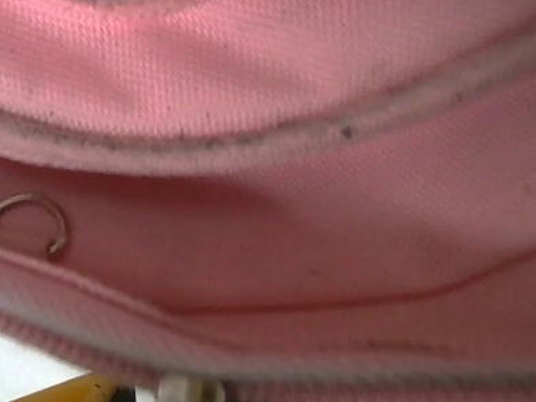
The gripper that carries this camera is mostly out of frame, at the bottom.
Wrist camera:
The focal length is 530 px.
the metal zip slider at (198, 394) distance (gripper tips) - 0.5 inches
